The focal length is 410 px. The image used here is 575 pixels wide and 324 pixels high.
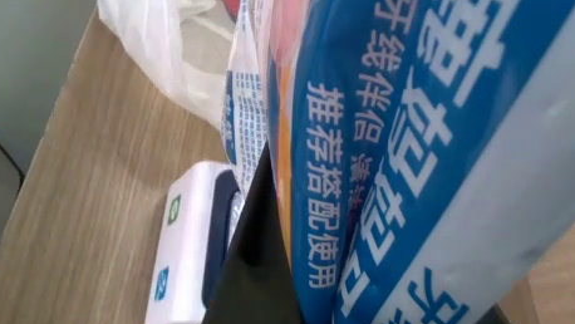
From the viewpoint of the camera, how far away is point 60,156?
253mm

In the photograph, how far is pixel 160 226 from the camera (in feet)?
0.868

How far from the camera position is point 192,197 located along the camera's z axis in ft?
0.798

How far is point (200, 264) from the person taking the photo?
0.715 feet

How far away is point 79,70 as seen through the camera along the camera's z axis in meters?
0.287

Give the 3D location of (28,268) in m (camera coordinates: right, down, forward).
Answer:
(-0.139, 0.057, 0.219)

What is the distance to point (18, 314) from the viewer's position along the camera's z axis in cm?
20.9

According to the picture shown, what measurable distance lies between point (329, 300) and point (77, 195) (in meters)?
0.223

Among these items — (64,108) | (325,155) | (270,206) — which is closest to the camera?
(325,155)

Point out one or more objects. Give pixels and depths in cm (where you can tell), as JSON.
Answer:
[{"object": "bag", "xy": [171, 14], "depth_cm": 25.3}, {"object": "packet", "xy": [440, 127]}, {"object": "scanner", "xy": [190, 258], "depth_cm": 22.2}]

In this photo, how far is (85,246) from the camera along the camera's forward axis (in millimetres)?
238

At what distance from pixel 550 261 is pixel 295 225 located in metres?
0.475

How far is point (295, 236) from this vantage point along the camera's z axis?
6.6cm

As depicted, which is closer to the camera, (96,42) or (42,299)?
(42,299)

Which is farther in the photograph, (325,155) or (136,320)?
(136,320)

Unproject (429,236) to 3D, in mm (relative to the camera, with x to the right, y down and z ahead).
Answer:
(18, 10, 53)

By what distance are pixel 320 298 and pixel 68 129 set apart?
24.6cm

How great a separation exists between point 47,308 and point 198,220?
0.296 feet
